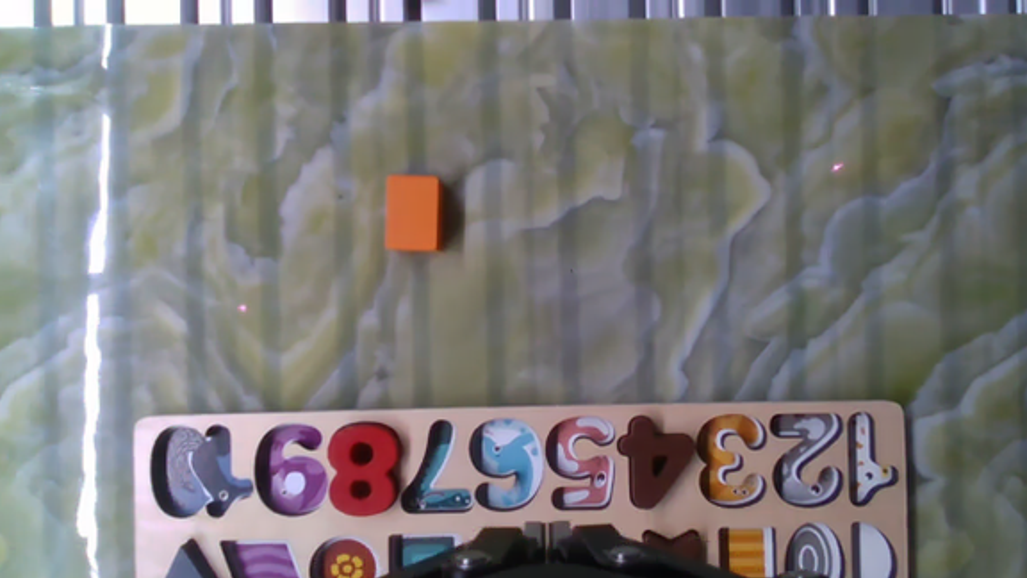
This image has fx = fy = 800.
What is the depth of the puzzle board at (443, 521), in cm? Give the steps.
Real span ≈ 40.4 cm
Opposite edges: (136, 521), (906, 521)
Span in pixels = 906 − 136 = 770 px
Depth = focal length × real span / span in pixels = 800 × 40.4 / 770 = 42.0 cm
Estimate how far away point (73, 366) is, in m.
0.434
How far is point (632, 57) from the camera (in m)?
0.430
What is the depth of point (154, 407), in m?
0.433
